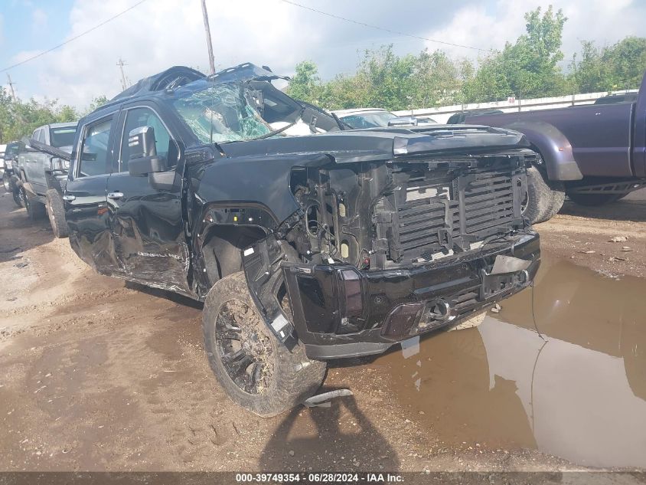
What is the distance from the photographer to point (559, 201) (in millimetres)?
6614

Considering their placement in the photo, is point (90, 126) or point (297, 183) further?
point (90, 126)

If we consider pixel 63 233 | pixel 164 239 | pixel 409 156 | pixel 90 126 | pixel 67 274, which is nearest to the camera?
pixel 409 156

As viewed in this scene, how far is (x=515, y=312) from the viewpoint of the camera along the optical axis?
4256mm

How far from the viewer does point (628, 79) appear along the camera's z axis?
28.8 metres

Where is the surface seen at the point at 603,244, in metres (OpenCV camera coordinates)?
(3.30, 0.03, 5.72)

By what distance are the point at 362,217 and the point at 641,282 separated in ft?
11.5

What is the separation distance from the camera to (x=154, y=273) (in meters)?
3.99

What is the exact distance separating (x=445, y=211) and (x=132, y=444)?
7.46 feet

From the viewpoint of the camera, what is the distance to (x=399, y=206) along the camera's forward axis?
2500 millimetres

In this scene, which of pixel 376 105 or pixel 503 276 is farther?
pixel 376 105

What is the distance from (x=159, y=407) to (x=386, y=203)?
2.07 metres

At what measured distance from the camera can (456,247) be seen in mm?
2767

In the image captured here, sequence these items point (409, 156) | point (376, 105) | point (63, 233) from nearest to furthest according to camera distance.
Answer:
point (409, 156)
point (63, 233)
point (376, 105)

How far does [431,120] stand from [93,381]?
9521 millimetres

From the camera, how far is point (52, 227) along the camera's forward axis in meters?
10.0

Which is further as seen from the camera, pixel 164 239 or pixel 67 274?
pixel 67 274

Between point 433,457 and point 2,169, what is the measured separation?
23851mm

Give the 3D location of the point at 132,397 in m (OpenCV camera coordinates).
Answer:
(-1.34, 1.08, 3.41)

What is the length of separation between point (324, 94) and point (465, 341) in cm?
2842

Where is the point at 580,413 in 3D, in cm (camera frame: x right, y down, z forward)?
(146, 97, 277)

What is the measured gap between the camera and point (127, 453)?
9.17 feet

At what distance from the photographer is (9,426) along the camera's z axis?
10.4 feet
